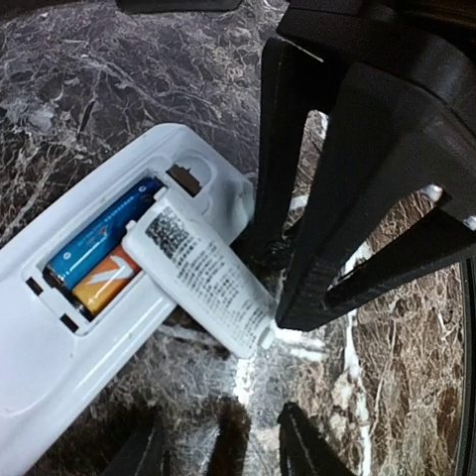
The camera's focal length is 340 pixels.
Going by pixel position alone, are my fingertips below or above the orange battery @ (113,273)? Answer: The fingertips appear below the orange battery @ (113,273) in the picture.
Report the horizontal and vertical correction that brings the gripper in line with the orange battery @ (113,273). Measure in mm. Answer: That's 31 millimetres to the left and 42 millimetres up.
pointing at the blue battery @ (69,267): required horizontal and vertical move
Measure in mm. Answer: Shift 42 millimetres to the left and 45 millimetres up.
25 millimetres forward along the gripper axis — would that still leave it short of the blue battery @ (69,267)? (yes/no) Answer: no
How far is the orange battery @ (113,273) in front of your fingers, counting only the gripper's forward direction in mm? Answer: Approximately 15 millimetres.
